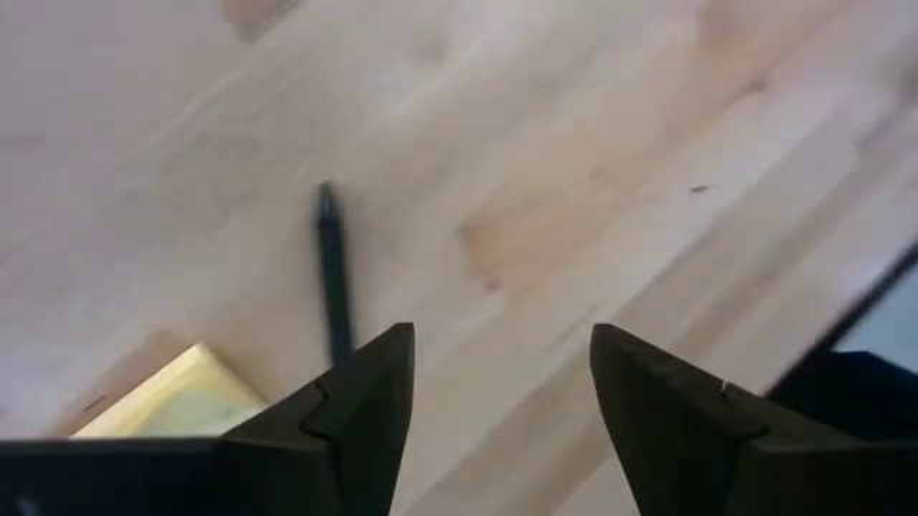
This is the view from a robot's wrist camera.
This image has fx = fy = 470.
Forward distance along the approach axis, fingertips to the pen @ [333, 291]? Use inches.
2.0 in.
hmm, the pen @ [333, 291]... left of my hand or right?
Left.
